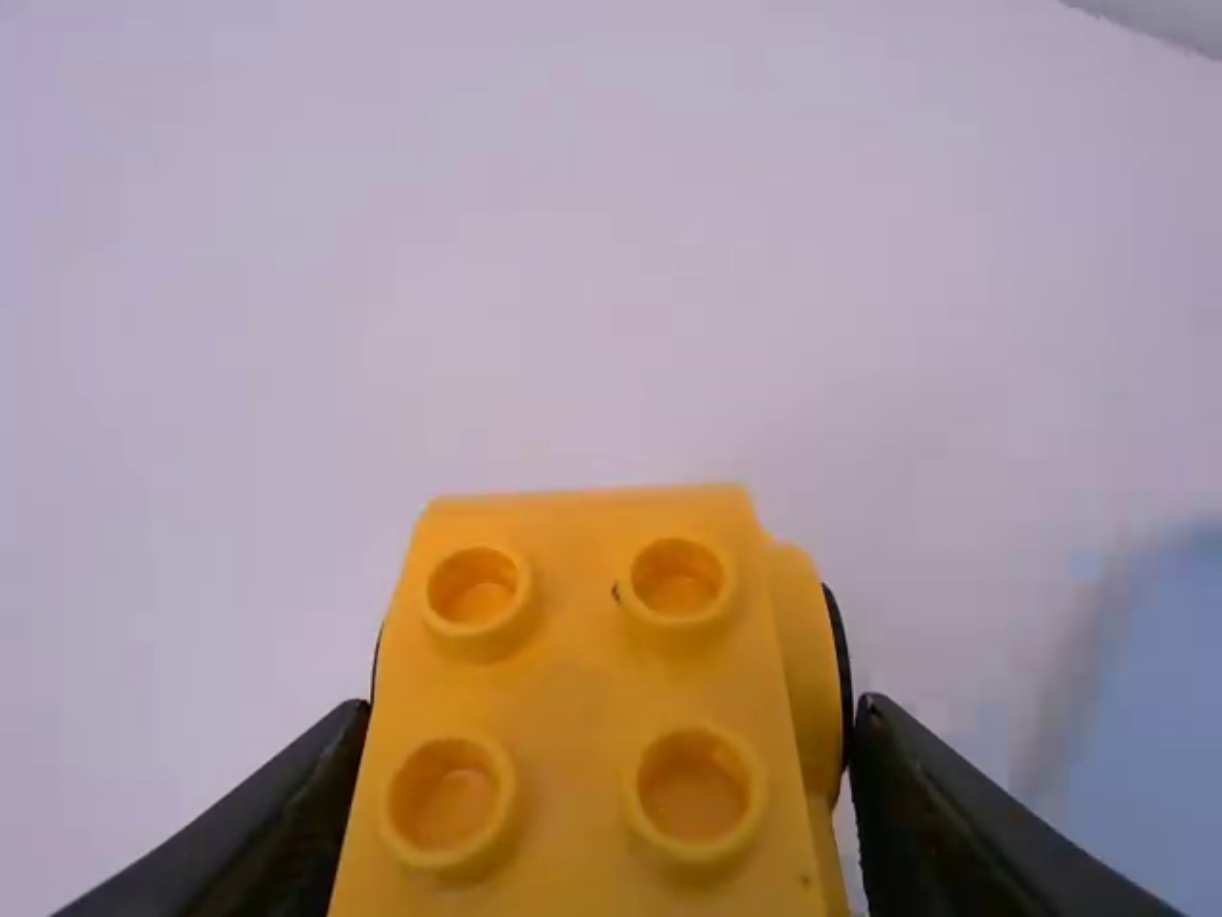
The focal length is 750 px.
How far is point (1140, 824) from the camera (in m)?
0.161
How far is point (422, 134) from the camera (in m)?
0.243
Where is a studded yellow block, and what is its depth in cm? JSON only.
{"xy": [604, 726], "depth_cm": 6.7}
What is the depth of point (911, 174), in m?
0.240
